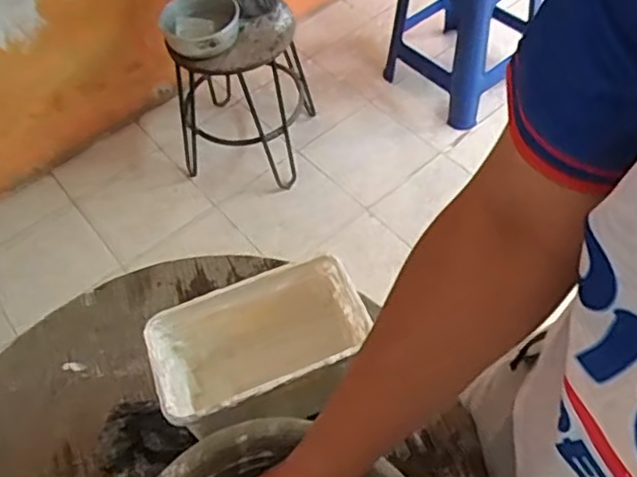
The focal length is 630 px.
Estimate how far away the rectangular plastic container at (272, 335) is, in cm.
63.2
